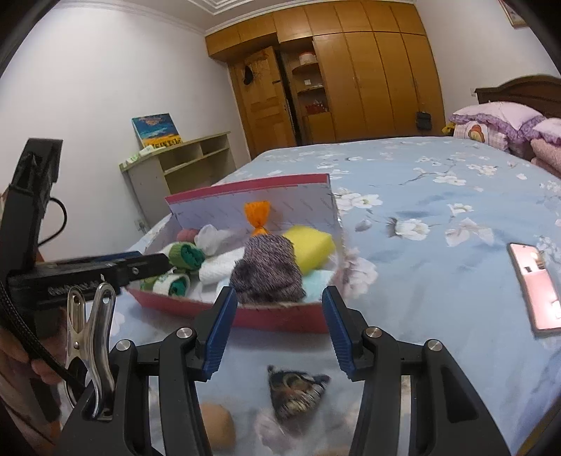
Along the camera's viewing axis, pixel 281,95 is 268.8cm out.
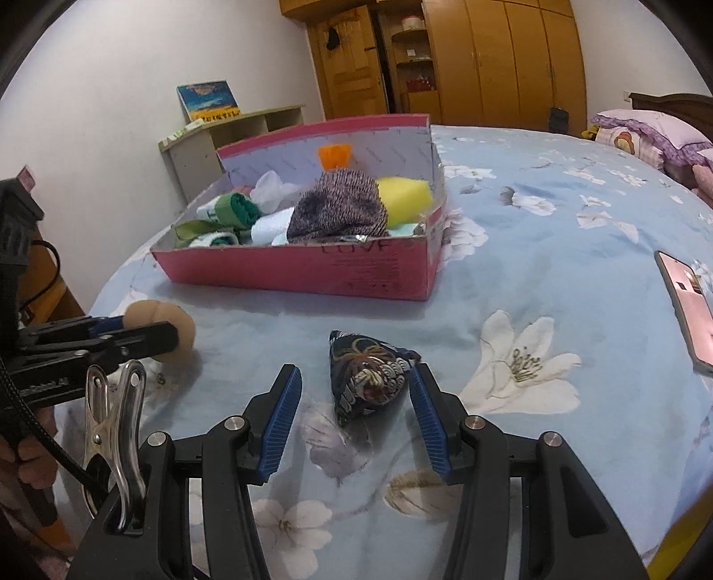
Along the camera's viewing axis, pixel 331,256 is 17.0cm out.
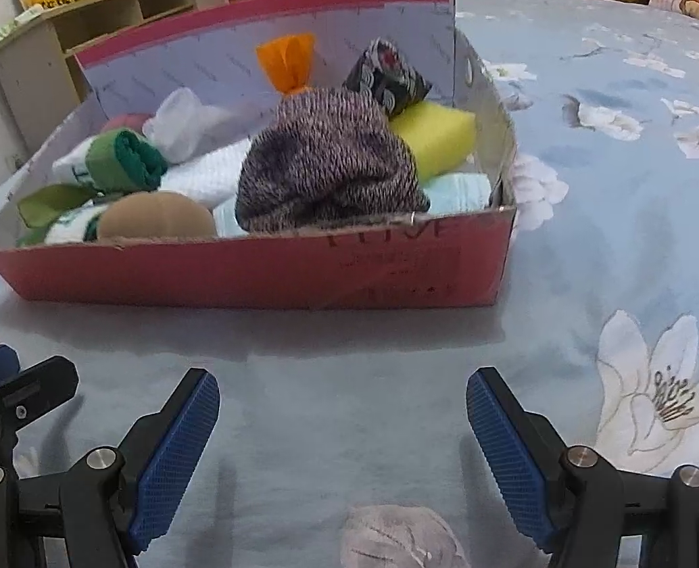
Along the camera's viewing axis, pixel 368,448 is 13.2cm out.
